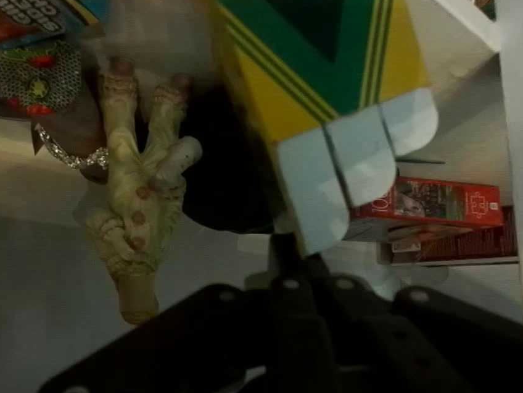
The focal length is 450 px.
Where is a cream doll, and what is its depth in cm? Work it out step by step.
Location: (131, 227)
Opposite edges: (131, 323), (151, 112)
Size in pixels = √((151 − 131)² + (323 − 112)²) = 212 px
Real size ≈ 16.1 cm
Depth = focal length × real size ÷ size in pixels = 450 × 16.1 ÷ 212 = 34.2 cm
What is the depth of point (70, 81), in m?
0.263
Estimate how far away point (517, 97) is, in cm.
28.0
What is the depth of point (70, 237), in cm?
51.3
